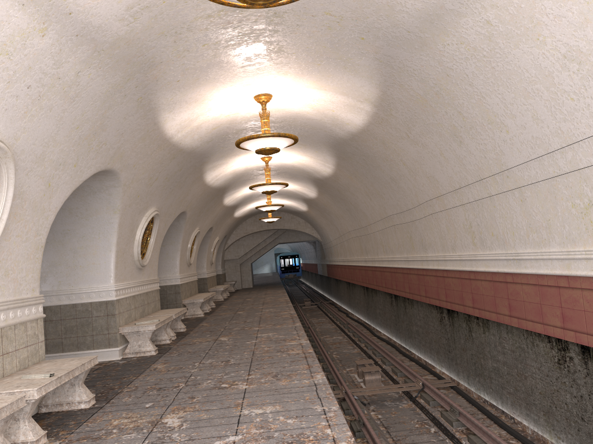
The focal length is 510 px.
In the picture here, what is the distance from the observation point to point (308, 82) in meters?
7.54

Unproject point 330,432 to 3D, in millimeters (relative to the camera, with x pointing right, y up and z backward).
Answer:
(265, -1651, -4018)

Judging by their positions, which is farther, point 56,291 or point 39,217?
point 56,291

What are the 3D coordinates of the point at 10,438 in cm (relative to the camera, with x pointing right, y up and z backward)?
(-237, -179, -424)

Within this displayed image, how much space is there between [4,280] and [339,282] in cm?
1990

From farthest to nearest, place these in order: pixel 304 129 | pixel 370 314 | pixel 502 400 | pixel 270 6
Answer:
pixel 370 314 > pixel 304 129 > pixel 502 400 > pixel 270 6

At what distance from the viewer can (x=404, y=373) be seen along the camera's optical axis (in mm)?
9576

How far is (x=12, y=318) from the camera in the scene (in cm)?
513

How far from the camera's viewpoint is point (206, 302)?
1587 cm

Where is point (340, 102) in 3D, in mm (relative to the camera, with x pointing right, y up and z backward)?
(697, 1882, -8083)

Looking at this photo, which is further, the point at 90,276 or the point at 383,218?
the point at 383,218

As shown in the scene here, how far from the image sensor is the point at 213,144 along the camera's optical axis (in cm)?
1017

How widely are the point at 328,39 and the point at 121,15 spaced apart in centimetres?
243

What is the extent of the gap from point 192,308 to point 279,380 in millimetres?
9100

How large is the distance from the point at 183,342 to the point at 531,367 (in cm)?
607

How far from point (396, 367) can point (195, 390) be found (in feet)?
18.1

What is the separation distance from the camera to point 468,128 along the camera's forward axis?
616 cm

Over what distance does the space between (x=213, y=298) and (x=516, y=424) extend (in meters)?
15.1

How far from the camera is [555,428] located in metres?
5.85

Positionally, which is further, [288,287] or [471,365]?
[288,287]

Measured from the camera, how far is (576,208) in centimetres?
485

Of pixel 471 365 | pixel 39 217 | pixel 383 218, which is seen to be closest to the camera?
pixel 39 217

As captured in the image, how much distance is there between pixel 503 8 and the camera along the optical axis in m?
4.19
